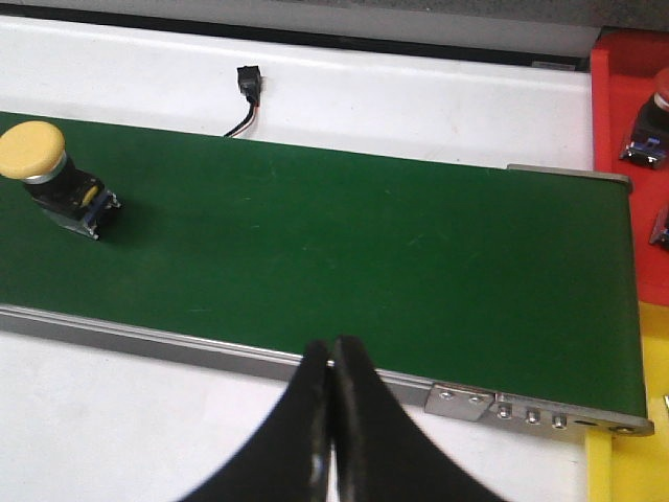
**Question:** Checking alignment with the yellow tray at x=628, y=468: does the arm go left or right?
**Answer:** The yellow tray at x=628, y=468? right.

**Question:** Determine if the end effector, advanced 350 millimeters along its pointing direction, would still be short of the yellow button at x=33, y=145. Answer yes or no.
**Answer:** no

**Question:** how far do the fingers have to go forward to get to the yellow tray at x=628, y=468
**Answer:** 149 millimeters along the approach axis.

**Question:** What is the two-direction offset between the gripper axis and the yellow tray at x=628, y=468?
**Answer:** Shift 176 millimeters to the right and 170 millimeters down.

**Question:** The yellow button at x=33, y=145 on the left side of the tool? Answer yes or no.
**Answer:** yes

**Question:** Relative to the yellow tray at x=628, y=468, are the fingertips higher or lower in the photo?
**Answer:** The fingertips are higher in the photo.

